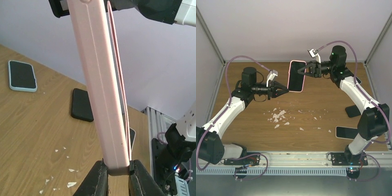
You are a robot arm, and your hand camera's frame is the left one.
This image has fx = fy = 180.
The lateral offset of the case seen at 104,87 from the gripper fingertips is 6 millimeters left.
